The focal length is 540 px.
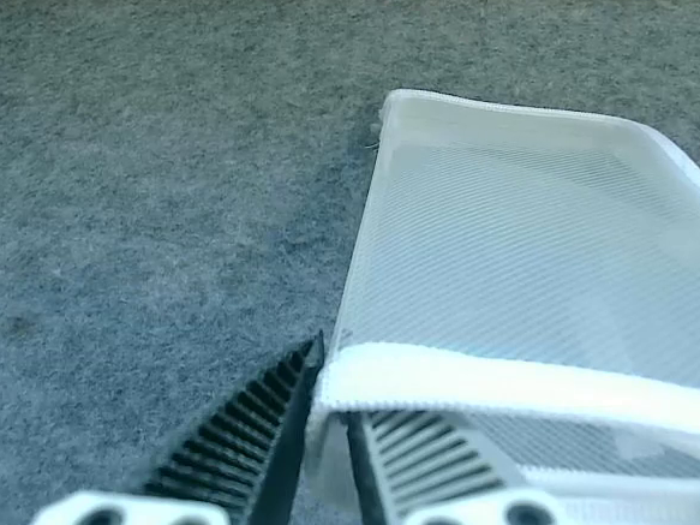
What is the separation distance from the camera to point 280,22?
37.1 centimetres

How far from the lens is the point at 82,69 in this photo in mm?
350

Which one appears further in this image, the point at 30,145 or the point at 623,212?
the point at 30,145

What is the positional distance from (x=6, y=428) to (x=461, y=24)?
0.338 metres

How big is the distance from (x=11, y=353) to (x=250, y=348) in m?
0.105

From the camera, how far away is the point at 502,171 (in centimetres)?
27.3

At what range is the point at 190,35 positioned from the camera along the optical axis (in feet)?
1.206

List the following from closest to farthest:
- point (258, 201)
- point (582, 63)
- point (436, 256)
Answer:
point (436, 256)
point (258, 201)
point (582, 63)

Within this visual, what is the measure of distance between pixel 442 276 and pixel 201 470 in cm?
16.3

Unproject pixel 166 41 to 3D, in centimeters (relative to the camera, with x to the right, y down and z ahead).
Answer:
(-12.3, -14.8, 36.4)

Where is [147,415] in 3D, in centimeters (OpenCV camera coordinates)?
(-8.2, 6.2, 21.9)

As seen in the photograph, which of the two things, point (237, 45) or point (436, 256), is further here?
point (237, 45)

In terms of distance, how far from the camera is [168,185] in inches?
11.45

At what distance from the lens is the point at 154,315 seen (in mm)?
245

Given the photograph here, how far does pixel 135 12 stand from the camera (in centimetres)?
38.5

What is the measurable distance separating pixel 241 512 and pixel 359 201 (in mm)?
210

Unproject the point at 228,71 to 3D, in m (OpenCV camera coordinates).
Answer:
(-0.077, -0.121, 0.344)

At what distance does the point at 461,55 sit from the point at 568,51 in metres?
0.065

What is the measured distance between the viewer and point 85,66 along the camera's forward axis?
352mm

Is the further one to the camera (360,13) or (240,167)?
(360,13)

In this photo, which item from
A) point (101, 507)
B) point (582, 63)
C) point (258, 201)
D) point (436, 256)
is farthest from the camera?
point (582, 63)

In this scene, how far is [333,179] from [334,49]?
112 millimetres

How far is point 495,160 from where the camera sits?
0.911 ft
